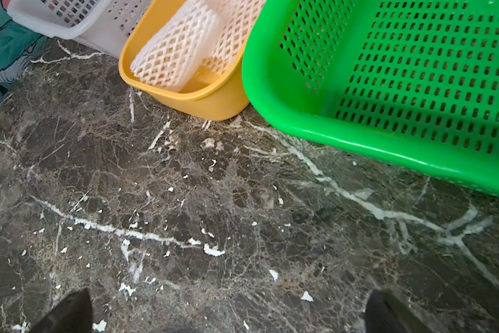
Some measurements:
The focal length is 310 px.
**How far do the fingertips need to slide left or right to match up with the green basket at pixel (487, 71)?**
19.9cm right

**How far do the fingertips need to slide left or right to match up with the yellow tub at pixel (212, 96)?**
1.4cm left

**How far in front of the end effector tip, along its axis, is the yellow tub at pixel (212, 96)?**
20.0cm

